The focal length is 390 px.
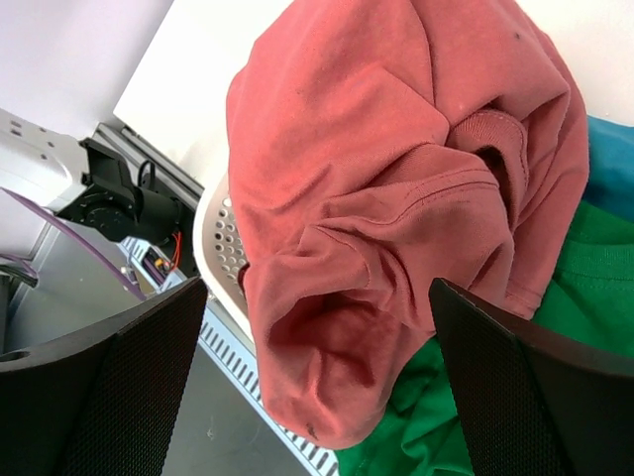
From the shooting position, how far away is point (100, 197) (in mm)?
391

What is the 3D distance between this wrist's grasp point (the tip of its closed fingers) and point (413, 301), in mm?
52

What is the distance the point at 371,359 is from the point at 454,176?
0.365ft

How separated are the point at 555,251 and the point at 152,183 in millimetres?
504

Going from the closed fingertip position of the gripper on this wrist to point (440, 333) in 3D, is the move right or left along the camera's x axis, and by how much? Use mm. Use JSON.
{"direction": "right", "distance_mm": 44}

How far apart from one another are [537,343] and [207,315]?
1.372ft

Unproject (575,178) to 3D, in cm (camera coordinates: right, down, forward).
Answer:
(12.2, -3.0, 18.5)

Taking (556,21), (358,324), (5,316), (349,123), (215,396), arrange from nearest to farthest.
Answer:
1. (349,123)
2. (358,324)
3. (556,21)
4. (215,396)
5. (5,316)

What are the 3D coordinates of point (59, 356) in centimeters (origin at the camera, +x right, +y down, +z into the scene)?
(-5.1, 2.3, 7.5)

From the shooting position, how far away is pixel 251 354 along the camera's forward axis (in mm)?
411

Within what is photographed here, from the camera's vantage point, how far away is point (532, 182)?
0.606ft

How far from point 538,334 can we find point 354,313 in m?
0.137

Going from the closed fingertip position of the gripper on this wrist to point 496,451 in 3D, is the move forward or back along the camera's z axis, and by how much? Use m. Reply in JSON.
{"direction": "back", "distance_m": 0.055}

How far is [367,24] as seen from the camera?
0.172 meters

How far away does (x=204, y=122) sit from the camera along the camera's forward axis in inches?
21.33

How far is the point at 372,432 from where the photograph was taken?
232mm

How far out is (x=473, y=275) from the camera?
151 mm

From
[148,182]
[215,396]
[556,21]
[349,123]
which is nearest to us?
[349,123]

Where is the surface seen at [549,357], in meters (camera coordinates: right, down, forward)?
(0.045, 0.023, 0.075)

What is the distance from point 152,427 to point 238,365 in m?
0.325

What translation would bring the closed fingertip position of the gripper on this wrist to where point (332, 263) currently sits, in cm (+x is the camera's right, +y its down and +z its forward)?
(0.6, -0.7, 1.8)

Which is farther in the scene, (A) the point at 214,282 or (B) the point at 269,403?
(A) the point at 214,282

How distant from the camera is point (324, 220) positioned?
177 millimetres

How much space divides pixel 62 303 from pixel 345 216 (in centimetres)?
61.9

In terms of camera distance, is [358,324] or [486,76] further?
[358,324]

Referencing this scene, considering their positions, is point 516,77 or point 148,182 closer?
point 516,77

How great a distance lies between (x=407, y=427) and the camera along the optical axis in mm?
232
